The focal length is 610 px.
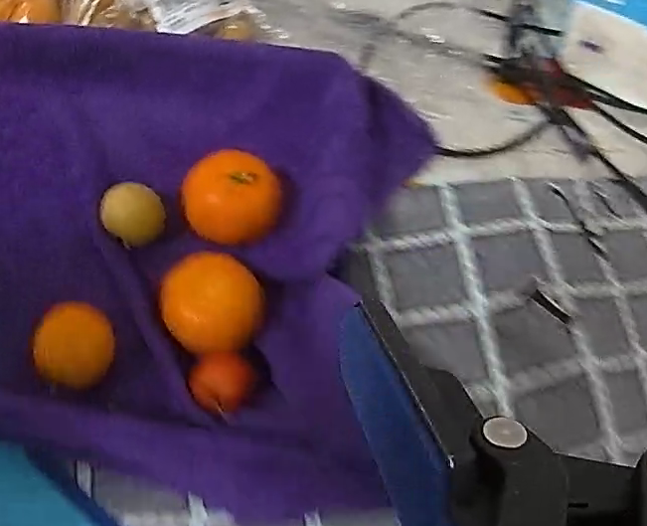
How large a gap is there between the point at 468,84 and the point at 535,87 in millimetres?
48

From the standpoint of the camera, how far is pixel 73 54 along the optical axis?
29.7cm

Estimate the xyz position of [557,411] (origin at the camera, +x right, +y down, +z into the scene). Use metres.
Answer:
(0.104, 0.066, 0.249)

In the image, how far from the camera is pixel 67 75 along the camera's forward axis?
0.993 feet

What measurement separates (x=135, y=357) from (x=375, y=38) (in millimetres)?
240

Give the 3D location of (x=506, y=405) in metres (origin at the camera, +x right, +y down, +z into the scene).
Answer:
(0.080, 0.062, 0.252)

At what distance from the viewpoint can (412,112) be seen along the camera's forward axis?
31.2 cm

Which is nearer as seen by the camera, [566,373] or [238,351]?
[238,351]

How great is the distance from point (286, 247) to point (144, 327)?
0.223 ft

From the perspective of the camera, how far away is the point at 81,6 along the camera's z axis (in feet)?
1.042

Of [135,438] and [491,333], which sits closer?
[135,438]

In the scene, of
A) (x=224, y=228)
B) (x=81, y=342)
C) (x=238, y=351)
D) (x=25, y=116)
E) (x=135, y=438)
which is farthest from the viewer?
(x=25, y=116)

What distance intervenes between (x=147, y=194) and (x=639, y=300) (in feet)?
0.827

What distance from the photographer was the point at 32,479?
8.18 inches

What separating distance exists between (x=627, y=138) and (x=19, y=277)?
360 mm

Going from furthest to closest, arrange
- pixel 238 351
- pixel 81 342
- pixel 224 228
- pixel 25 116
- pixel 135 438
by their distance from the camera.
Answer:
pixel 25 116
pixel 224 228
pixel 238 351
pixel 81 342
pixel 135 438

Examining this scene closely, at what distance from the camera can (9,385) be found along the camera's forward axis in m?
0.220

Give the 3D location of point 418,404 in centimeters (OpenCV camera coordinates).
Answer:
(1.5, 2.1, 9.0)

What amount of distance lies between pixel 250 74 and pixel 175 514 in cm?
21.4

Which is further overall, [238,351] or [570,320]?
[570,320]

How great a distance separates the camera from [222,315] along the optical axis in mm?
227

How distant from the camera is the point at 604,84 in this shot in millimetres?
373

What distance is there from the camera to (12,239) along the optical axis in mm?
255
